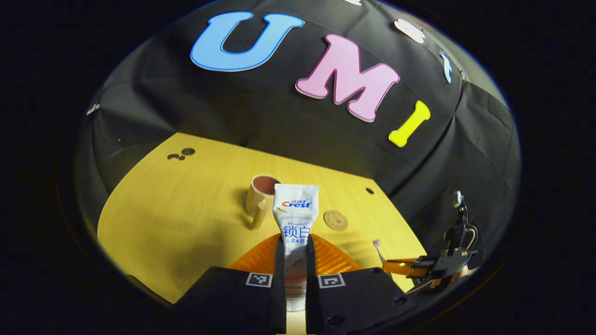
**Question:** Point to the toothpaste.
**Answer:** [295, 223]

**Question:** For this image, determine the depth of the counter at [186, 204]. Round it.
**Answer:** 28 centimeters.

**Question:** Which lies at a shorter distance from the camera: the coaster or the spot at pixel [323, 130]?
**Answer:** The coaster.

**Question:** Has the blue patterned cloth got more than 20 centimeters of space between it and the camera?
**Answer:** Can't see any blue patterned cloth.

